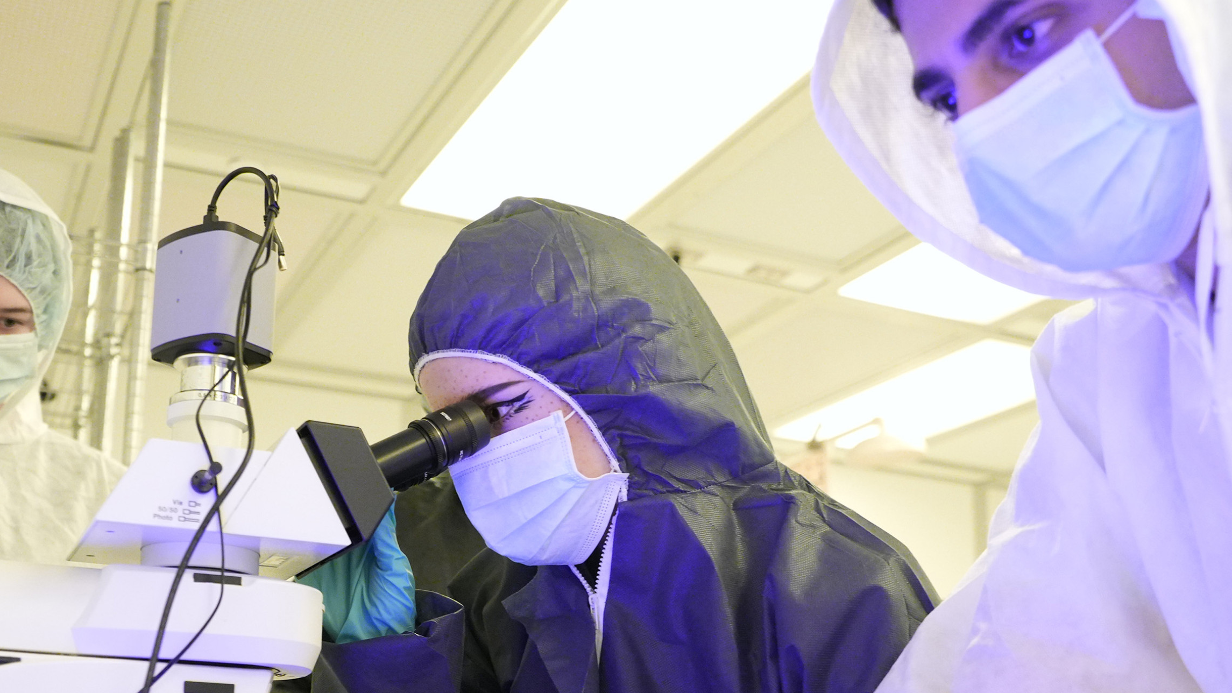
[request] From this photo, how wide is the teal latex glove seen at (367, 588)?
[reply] Probably around 0.3 feet.
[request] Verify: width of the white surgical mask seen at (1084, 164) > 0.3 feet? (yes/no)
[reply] yes
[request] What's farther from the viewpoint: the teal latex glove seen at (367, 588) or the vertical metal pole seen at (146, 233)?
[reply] It would be the vertical metal pole.
